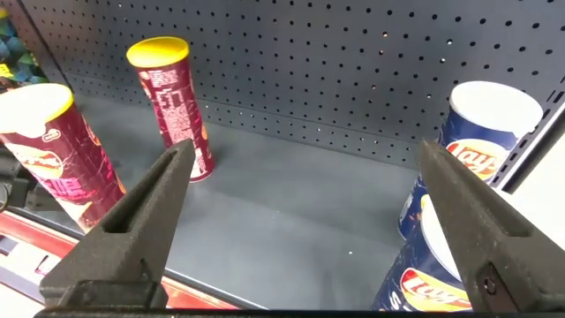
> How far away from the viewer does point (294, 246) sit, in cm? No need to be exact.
Close to 38 cm.
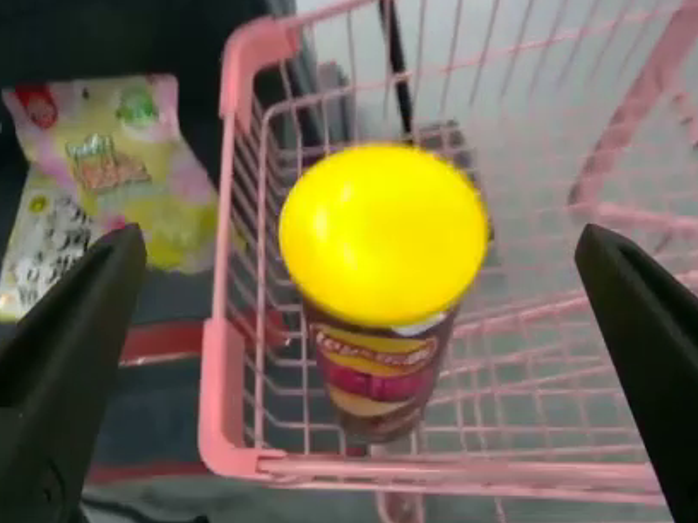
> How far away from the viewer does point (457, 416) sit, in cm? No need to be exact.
Close to 87 cm.
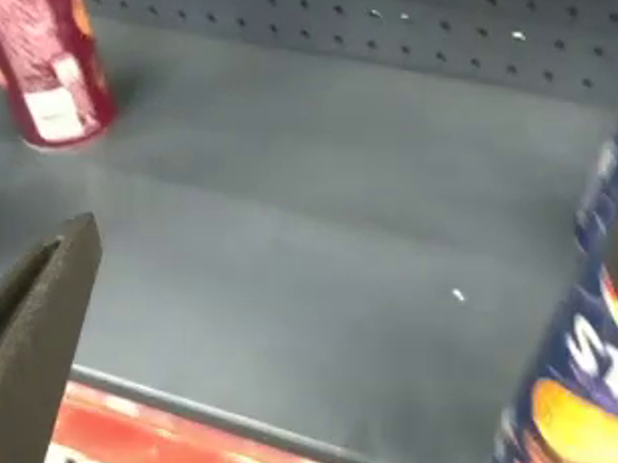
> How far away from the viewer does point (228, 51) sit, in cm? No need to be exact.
Close to 50 cm.
